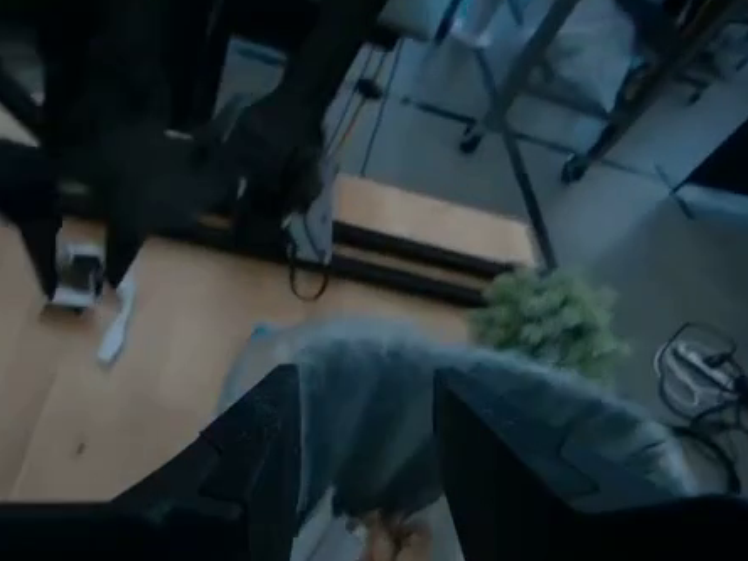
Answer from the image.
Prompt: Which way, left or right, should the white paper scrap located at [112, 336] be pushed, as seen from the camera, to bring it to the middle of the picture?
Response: right

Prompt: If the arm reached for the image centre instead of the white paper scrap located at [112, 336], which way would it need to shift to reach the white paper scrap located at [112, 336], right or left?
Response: left

